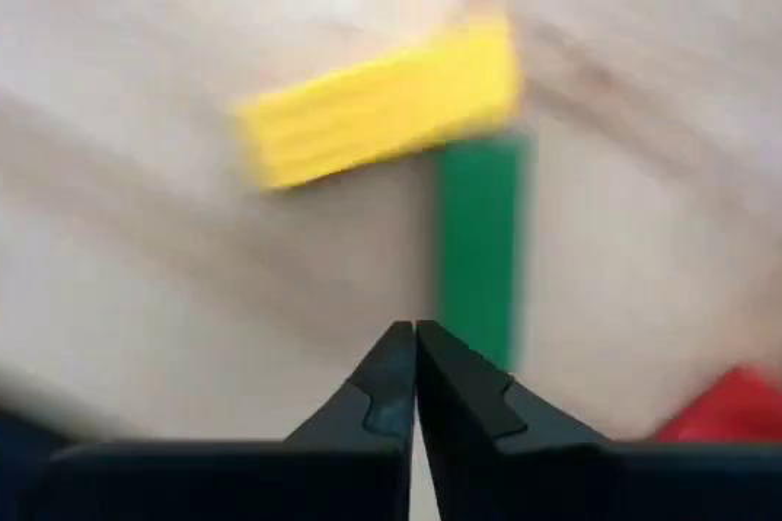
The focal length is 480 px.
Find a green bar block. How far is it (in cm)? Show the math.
Location: (481, 162)
Edges: (439, 248), (520, 253)
Span in the image = sqrt((520 - 439)^2 + (253 - 248)^2) = 81 px
Real span: about 2.3 cm
Distance from the camera = focal length * real span / span in the image = 480 * 2.3 / 81 = 13.6 cm
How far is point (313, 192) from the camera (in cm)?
13.8
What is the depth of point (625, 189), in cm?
14.0
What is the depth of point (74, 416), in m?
0.161
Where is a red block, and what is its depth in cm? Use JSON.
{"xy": [746, 409], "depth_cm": 15.4}
